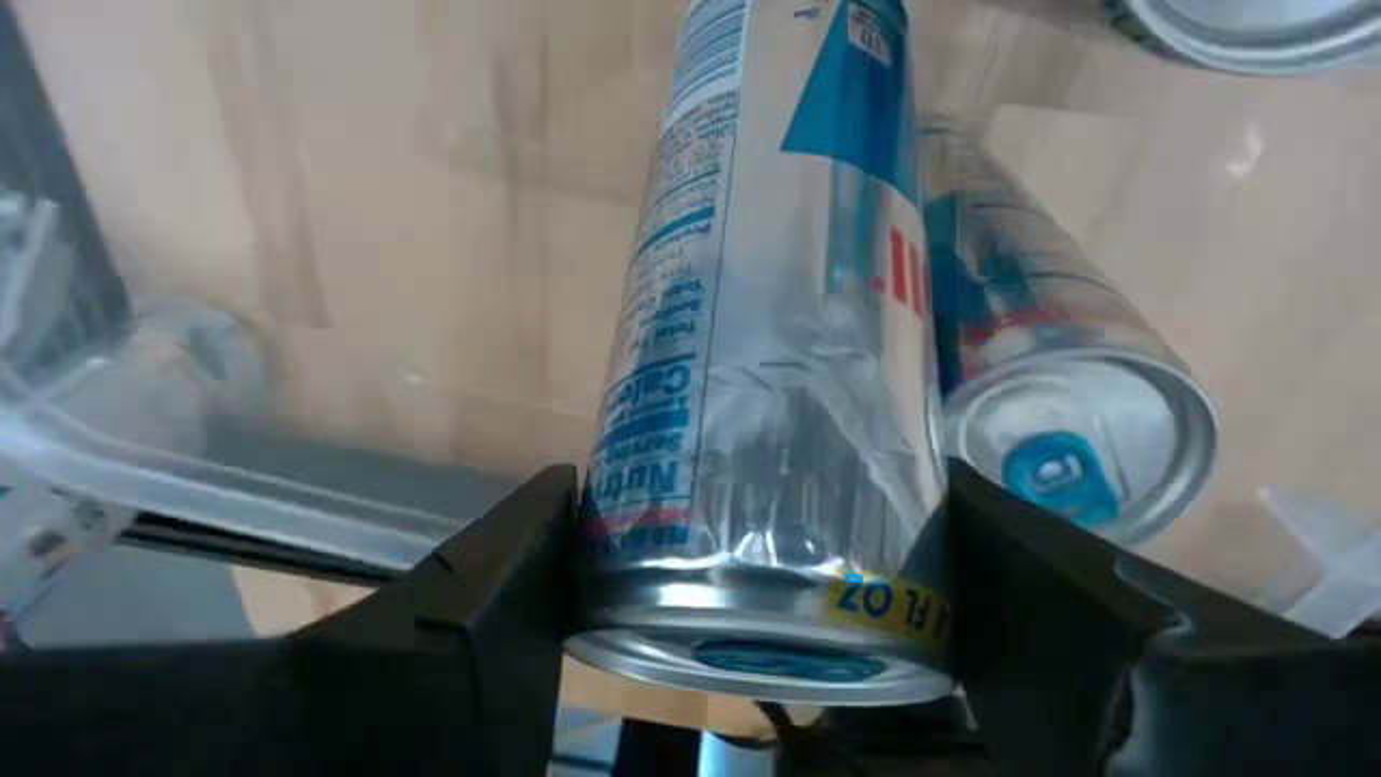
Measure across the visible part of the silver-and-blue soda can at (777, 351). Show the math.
Actual span ~ 4.4 cm
Edge pixels: (613, 351), (933, 351)
Span in pixels = 933 - 613 = 320 px
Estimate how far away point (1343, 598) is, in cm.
29.8
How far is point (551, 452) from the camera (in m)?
0.313
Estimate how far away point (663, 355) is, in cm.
9.3
